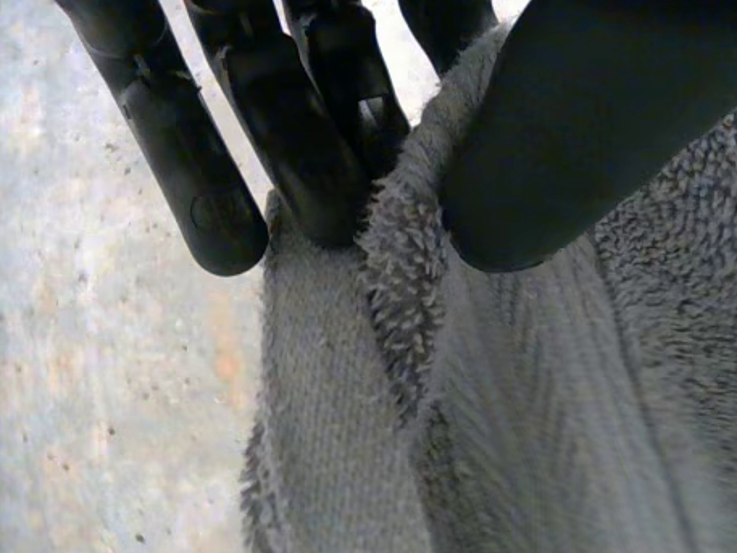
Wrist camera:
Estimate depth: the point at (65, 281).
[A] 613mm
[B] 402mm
[A]
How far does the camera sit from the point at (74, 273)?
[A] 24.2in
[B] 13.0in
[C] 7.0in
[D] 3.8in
[A]
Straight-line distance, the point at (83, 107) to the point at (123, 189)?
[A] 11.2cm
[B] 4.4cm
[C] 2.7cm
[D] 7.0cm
[A]
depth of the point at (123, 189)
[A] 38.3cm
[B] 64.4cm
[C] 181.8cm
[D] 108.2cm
[B]
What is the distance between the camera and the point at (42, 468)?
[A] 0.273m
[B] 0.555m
[B]
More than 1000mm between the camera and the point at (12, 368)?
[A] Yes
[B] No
[B]
